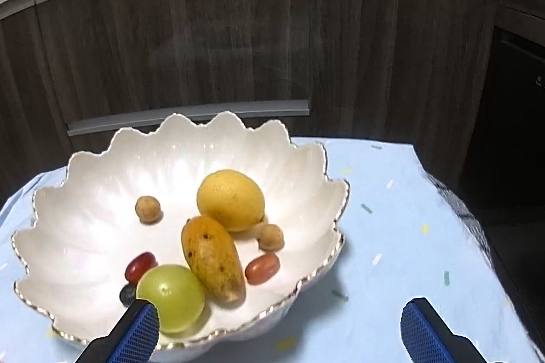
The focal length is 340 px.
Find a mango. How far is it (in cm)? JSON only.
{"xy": [213, 253], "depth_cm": 23.3}
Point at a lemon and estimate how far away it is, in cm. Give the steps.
Position in the image: (231, 201)
Endpoints: (203, 181), (263, 221)
Size in the image = sqrt((263 - 203)^2 + (221 - 181)^2) = 72 px
Actual size ≈ 6.3 cm
Distance from the camera = focal length * actual size / size in the image = 340 * 6.3 / 72 = 29.8 cm
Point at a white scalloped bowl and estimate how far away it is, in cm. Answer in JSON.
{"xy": [83, 214], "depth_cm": 29.8}
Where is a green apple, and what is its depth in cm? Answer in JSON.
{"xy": [171, 298], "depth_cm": 20.7}
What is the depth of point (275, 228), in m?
0.284
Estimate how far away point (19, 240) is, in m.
0.218
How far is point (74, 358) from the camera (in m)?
0.208
